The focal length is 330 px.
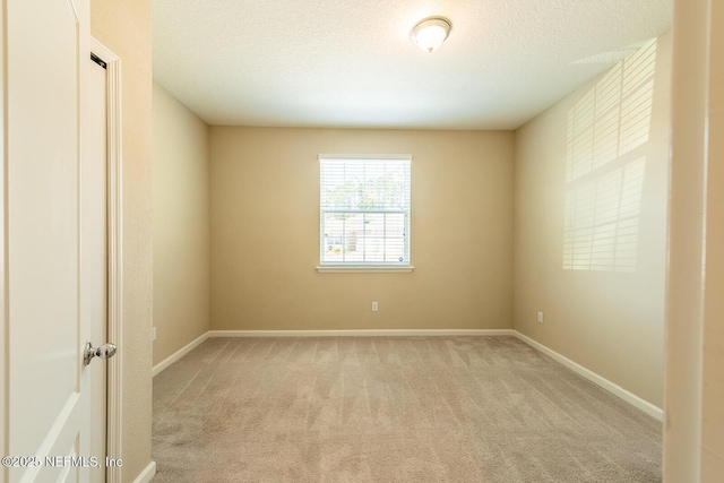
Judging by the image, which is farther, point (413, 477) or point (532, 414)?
point (532, 414)

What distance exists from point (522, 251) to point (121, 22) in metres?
4.19

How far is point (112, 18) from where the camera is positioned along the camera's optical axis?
1.43 m

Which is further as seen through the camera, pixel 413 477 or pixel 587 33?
pixel 587 33

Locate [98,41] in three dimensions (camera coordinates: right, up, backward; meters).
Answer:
(-1.08, 0.82, -1.36)

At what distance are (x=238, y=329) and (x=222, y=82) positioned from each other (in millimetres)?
2859

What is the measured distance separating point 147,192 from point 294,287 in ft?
8.87

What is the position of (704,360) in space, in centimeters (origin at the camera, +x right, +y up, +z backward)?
(25, -9, -24)

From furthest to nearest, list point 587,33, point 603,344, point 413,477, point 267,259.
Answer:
1. point 267,259
2. point 603,344
3. point 587,33
4. point 413,477

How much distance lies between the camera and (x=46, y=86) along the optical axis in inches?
25.9

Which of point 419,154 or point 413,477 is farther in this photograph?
point 419,154

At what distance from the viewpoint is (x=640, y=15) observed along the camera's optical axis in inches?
83.4

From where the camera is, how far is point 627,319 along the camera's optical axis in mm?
2555

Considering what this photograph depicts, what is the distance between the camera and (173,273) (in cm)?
334

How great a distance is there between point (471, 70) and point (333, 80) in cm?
120

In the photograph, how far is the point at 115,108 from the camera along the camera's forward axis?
1450 mm

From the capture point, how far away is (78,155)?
2.68 ft

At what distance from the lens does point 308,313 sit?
13.9 ft

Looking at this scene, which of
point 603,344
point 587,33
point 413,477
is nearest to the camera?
point 413,477

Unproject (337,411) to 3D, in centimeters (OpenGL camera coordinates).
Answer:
(-17, -121, -236)

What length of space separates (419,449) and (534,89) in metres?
3.22

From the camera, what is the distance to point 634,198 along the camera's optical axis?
2486 mm

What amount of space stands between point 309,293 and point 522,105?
327 cm
